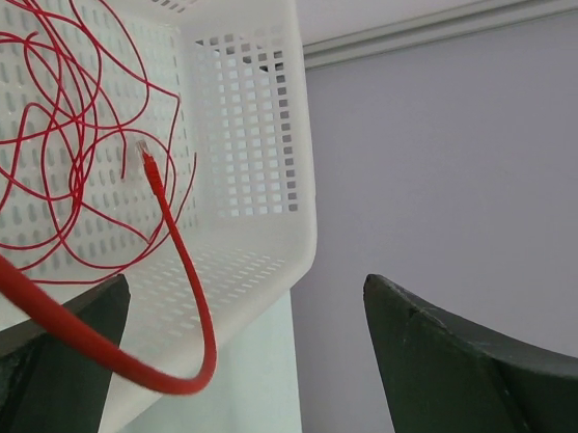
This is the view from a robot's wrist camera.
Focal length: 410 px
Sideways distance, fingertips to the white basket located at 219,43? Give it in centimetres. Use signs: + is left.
+2.4
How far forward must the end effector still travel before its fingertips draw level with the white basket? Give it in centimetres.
27.6
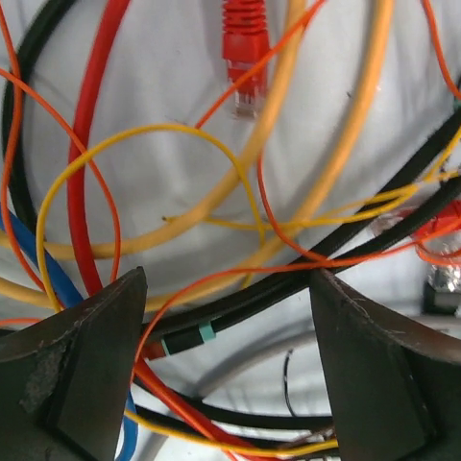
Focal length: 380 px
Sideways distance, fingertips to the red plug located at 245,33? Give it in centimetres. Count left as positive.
-0.6
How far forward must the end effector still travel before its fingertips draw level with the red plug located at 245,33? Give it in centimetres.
3.9
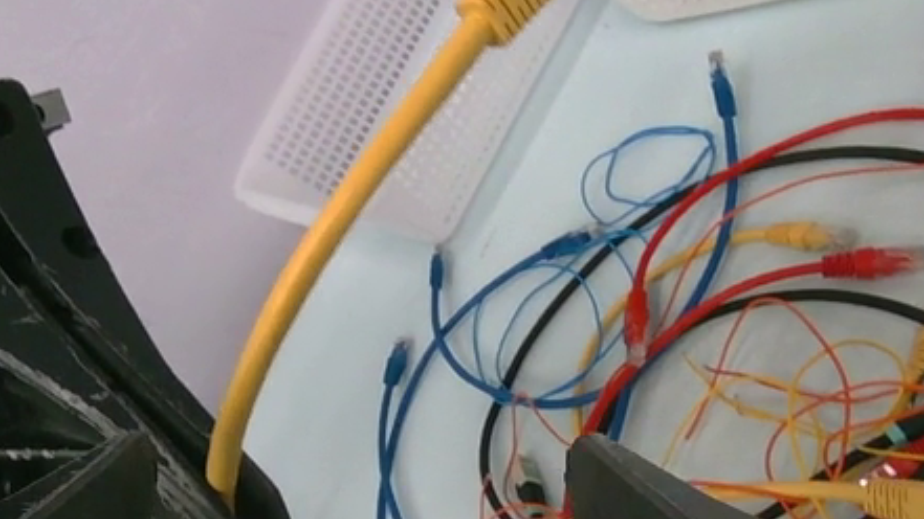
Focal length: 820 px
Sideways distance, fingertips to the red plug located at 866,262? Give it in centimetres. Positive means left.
-24.0
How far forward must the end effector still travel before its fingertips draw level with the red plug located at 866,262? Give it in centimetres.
19.7
